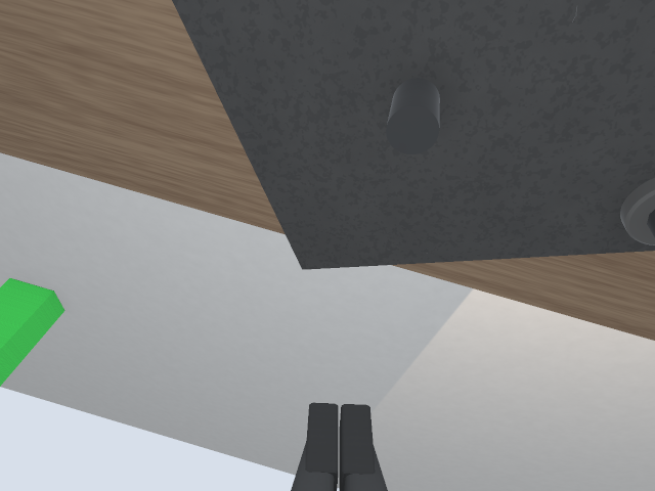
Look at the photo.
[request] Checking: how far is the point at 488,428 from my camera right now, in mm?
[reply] Roughly 2426 mm
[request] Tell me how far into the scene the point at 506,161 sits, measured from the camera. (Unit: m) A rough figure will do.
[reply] Roughly 0.43 m
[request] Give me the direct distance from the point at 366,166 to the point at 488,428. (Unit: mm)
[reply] Roughly 2514 mm
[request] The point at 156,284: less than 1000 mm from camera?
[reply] Nope
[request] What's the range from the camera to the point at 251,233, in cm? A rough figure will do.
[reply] Roughly 165 cm
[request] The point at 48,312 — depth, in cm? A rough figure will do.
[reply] Roughly 239 cm
